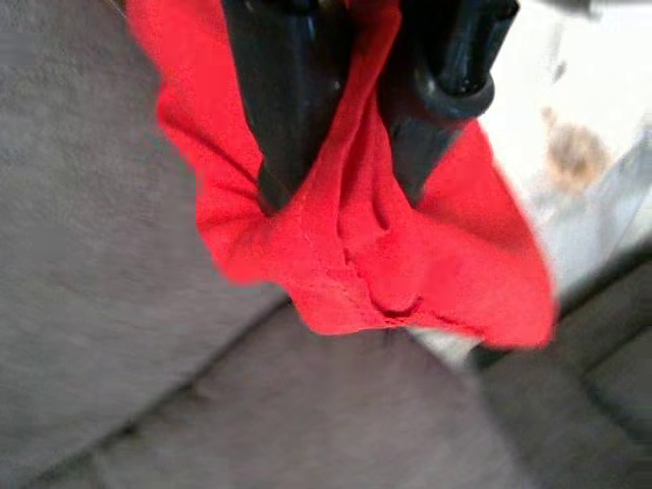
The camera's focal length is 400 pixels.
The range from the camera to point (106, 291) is 263 mm.
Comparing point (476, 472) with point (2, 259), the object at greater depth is point (476, 472).
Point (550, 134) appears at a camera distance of 829 mm.
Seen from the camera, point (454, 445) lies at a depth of 267 mm.
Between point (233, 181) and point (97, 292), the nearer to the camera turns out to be point (233, 181).
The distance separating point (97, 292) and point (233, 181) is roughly 193 mm.
